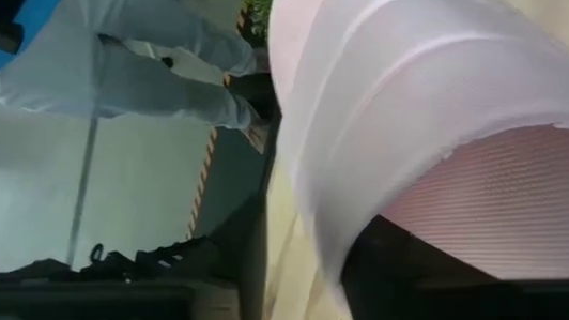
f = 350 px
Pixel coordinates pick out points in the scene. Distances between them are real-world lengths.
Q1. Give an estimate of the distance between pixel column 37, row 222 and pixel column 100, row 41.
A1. approximately 2.09 meters

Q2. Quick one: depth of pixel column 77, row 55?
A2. approximately 0.66 meters

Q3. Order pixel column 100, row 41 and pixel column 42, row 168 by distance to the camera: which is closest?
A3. pixel column 100, row 41

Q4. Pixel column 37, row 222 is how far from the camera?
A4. approximately 2.25 meters

